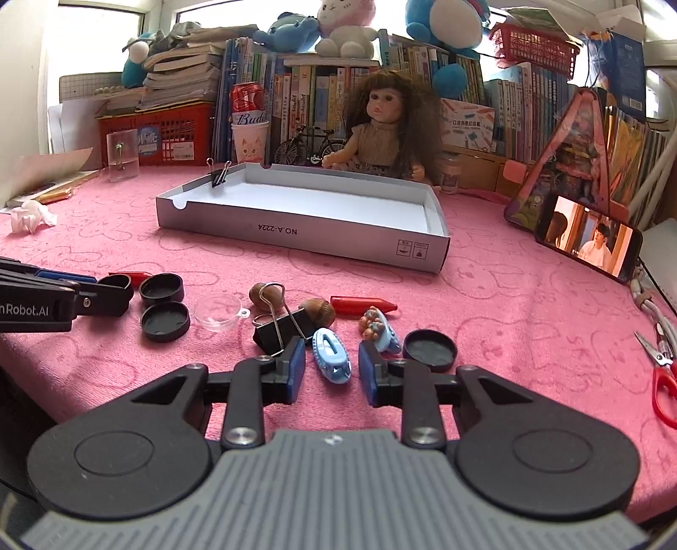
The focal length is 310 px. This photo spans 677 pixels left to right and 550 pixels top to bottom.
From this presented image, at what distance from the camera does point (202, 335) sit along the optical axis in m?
0.179

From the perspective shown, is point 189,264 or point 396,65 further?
point 396,65

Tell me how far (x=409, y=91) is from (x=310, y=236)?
0.359m

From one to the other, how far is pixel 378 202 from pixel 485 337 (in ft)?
0.958

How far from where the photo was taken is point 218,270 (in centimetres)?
24.6

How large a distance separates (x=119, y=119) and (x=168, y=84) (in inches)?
7.58

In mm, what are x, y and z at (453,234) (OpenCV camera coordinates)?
(147, -45, 373)

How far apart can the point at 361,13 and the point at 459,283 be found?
2.190ft

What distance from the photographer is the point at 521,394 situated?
6.8 cm

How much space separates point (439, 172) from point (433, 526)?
0.579 m

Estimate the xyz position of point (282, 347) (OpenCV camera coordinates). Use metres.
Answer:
(-0.029, 0.043, 0.170)

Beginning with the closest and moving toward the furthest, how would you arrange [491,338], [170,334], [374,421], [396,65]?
1. [374,421]
2. [170,334]
3. [491,338]
4. [396,65]

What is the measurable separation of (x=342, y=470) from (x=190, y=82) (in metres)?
0.755

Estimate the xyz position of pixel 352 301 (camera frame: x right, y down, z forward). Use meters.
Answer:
(0.012, 0.021, 0.210)

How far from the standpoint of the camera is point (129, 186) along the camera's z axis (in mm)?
476

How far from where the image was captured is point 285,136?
647 millimetres

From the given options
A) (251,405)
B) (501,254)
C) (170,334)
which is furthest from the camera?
(501,254)

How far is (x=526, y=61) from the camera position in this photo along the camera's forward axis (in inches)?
19.05

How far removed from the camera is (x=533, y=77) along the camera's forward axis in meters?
0.483

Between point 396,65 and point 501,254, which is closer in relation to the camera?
point 501,254

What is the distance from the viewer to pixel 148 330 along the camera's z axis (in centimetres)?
17.1

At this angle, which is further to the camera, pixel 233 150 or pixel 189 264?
pixel 233 150

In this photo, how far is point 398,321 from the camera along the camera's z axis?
0.211m
